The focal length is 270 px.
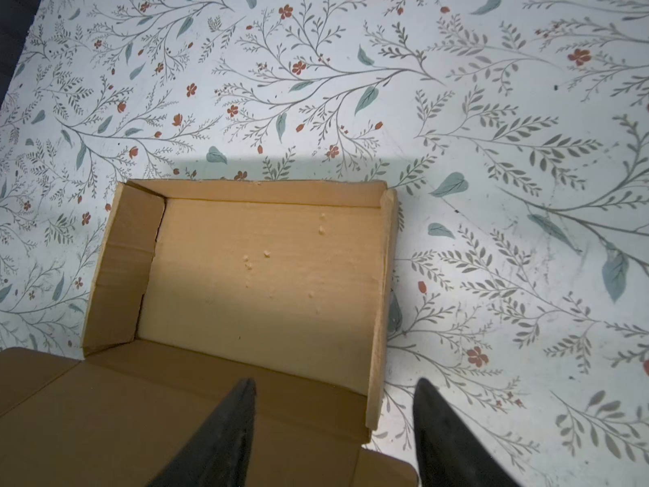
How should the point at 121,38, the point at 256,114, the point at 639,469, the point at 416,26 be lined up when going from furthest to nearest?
the point at 121,38 → the point at 256,114 → the point at 416,26 → the point at 639,469

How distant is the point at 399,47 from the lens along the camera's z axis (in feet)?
0.883

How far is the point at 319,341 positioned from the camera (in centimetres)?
25.4

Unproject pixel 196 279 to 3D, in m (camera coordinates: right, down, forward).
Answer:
(-0.139, 0.036, 0.304)

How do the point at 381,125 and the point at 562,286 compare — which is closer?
the point at 562,286

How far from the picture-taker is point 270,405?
0.218 meters

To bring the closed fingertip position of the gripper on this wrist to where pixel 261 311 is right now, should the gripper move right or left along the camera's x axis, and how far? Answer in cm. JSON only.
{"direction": "left", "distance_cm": 6.4}

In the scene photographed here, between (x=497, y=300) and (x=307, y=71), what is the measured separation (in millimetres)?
284

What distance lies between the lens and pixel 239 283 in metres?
0.287

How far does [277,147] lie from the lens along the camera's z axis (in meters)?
0.298

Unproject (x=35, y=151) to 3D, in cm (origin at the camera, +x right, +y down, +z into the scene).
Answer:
(-43.9, -13.2, 42.7)

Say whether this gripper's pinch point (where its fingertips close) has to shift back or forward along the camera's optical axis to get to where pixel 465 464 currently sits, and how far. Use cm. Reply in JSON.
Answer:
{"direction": "back", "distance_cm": 3.4}

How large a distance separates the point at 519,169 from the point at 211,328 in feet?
1.052

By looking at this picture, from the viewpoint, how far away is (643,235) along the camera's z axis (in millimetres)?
191

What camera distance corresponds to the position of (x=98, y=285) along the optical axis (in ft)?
0.923

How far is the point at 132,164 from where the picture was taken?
0.361 m

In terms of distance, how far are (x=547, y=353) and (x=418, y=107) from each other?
220 millimetres

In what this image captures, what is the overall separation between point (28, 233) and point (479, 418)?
594 millimetres

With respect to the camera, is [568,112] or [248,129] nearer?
[568,112]

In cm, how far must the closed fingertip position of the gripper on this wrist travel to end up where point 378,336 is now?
10.0

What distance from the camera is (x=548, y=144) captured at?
21.7cm

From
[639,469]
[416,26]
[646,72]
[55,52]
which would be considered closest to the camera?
[639,469]

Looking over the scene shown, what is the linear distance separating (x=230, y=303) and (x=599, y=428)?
12.27 inches

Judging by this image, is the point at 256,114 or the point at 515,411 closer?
the point at 515,411

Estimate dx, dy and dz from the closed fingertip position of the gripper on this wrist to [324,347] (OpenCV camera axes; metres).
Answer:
(-0.002, 0.040, 0.156)

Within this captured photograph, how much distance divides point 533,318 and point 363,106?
23.1 cm

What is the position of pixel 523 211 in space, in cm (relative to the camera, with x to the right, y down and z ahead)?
(16.3, -2.5, 21.7)
